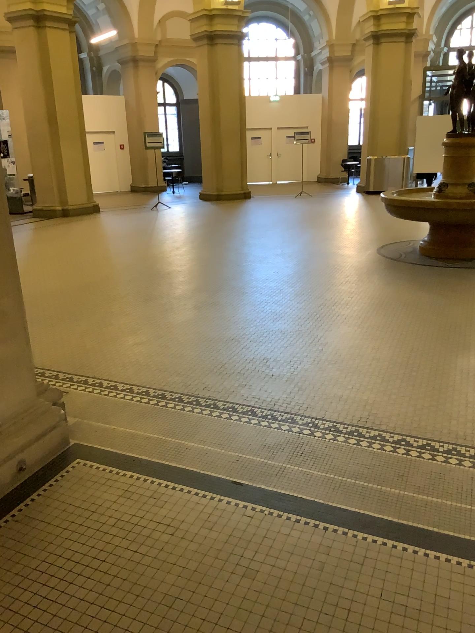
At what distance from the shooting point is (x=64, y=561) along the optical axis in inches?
80.4

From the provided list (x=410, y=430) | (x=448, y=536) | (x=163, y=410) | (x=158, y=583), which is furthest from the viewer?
(x=163, y=410)

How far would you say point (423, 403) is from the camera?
3158 millimetres

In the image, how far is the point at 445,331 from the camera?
14.0 ft

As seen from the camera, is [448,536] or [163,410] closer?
[448,536]

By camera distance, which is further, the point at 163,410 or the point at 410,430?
the point at 163,410

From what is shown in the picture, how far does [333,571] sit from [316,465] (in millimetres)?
686

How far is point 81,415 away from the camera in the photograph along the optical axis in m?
3.16

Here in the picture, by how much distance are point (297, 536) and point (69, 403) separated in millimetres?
1805

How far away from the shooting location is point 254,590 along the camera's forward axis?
1883 millimetres

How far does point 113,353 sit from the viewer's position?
13.4 feet

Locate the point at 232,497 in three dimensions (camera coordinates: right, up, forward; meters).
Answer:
(-0.02, -0.85, 2.38)

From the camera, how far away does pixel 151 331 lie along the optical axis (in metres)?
4.49

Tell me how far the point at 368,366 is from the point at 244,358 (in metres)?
0.89

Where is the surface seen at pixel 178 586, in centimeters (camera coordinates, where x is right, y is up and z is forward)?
(-21, -101, 191)

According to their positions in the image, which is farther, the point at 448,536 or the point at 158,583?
the point at 448,536

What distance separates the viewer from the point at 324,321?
4.61 metres

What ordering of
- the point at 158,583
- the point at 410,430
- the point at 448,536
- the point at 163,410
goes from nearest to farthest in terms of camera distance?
the point at 158,583 → the point at 448,536 → the point at 410,430 → the point at 163,410

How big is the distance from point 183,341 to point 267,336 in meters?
0.69

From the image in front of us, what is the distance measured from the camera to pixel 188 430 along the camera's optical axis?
2975mm

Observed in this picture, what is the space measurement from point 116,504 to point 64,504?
237mm

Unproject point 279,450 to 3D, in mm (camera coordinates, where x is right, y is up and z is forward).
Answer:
(226, -736, 2754)

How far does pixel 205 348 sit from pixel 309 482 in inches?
71.2
